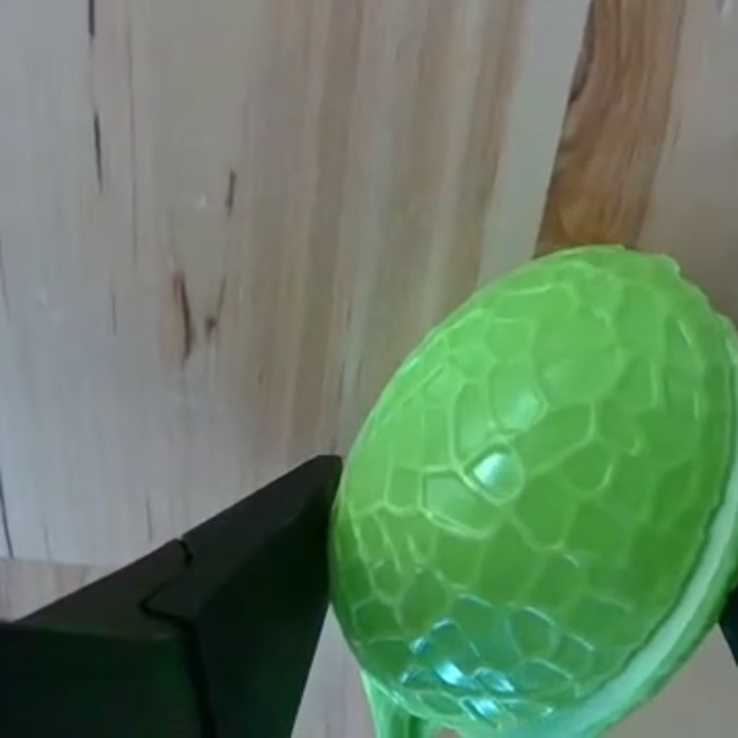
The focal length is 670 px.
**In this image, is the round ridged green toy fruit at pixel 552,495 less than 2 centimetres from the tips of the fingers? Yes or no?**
no

